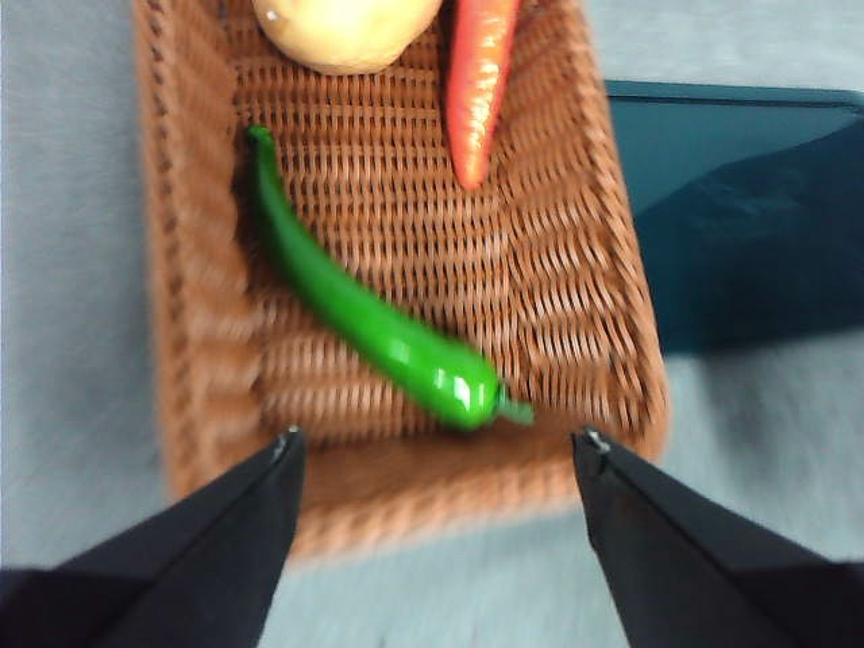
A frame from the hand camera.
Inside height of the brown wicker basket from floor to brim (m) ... 0.055 m
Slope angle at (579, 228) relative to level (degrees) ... 64 deg
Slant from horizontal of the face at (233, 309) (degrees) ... 70 deg
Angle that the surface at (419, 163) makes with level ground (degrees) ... 1 deg
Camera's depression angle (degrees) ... 69 deg
